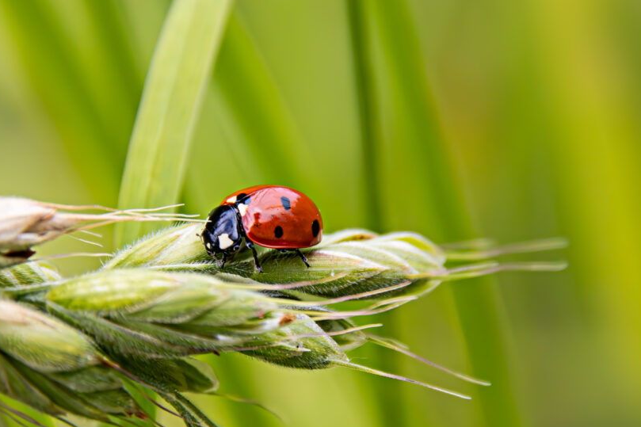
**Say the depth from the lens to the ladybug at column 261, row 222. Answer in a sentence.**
It's 6.2 centimetres away.

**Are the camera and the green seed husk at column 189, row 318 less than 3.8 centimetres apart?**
No

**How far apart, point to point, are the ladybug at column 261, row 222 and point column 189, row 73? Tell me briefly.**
Straight line: 1.2 centimetres.

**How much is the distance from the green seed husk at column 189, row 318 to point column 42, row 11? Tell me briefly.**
~3.8 centimetres

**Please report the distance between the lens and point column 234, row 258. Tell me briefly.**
About 5.9 centimetres from the camera.

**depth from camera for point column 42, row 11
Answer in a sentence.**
Its depth is about 7.5 centimetres.

